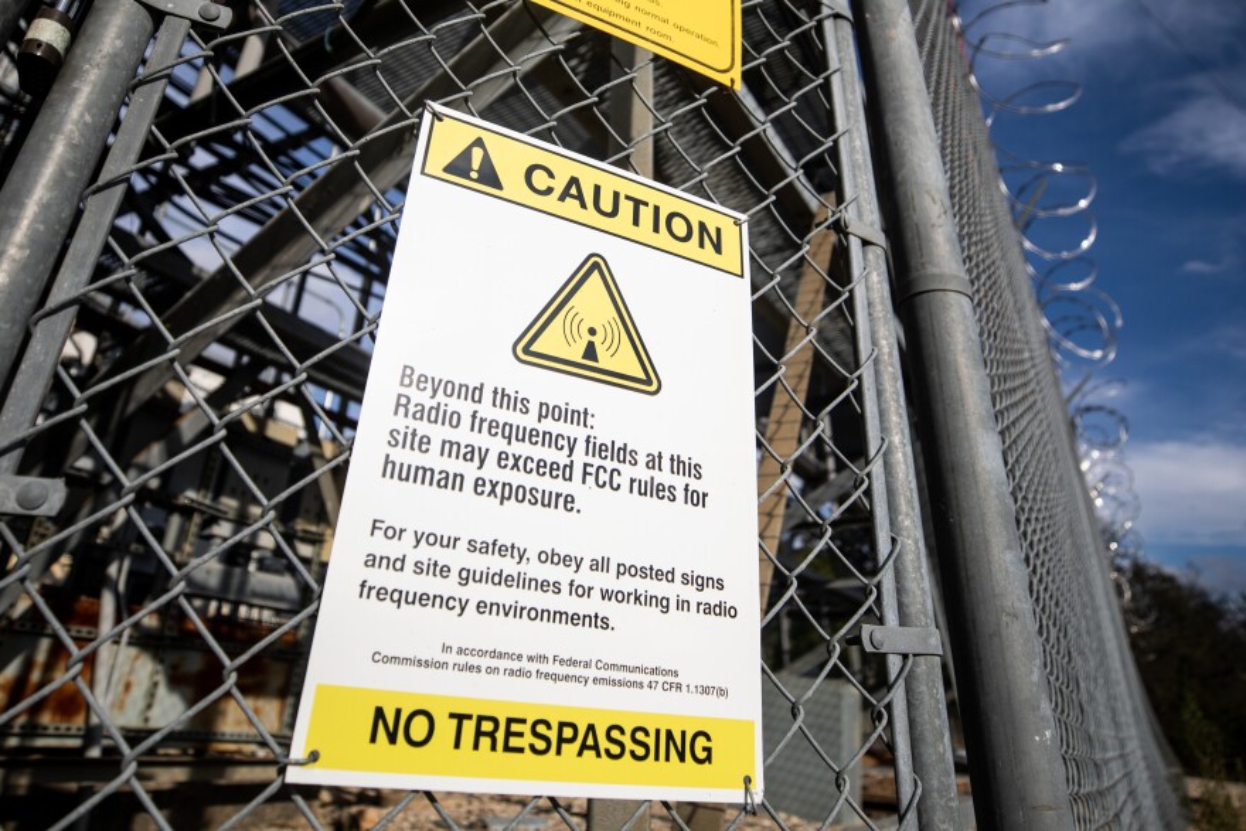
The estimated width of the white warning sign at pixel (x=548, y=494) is 28 cm.
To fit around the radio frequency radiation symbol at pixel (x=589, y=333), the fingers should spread 11 cm.
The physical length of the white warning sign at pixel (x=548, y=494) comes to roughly 44 cm.
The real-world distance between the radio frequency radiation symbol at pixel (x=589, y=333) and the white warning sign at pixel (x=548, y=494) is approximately 13 cm.
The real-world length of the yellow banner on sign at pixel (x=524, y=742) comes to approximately 28 cm.
